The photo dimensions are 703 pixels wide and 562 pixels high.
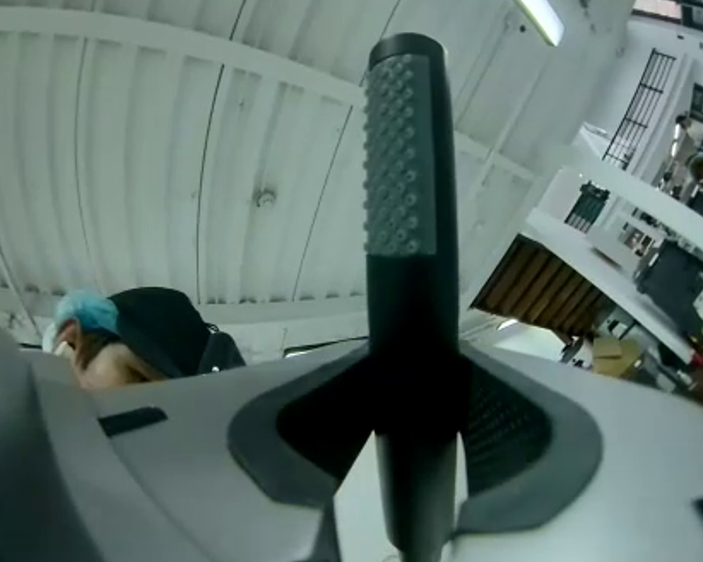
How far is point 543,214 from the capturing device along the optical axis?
3.479 meters

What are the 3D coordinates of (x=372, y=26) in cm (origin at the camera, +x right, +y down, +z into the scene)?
(2.5, -127.1, 91.6)

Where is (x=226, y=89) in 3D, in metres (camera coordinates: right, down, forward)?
(-0.650, -0.852, 1.002)

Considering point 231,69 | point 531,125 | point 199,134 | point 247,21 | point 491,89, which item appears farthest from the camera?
point 531,125

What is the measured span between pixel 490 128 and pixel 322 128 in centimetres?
136.4

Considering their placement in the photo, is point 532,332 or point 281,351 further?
point 532,332

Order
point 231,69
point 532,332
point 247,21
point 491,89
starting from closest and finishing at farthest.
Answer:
point 247,21 → point 231,69 → point 491,89 → point 532,332

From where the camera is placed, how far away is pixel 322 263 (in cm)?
203.3

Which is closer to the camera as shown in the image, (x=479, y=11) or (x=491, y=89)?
(x=479, y=11)

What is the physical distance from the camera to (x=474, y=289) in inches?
116.03

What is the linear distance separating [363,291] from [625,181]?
2.594 m

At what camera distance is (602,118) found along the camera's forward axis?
401.3 centimetres

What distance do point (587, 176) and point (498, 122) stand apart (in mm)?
1037

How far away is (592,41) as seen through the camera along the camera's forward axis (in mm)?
1079

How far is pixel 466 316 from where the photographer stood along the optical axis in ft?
11.502

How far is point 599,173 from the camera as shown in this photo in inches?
57.17

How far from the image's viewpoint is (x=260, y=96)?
1.071 metres

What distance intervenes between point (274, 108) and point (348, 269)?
134.1 cm

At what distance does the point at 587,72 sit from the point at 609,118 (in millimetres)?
5889

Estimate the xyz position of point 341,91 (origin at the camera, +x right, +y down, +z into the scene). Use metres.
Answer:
(-0.098, -0.935, 1.087)

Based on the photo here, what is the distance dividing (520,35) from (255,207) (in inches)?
88.27

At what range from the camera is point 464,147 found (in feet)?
5.017

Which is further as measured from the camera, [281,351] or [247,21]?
[281,351]
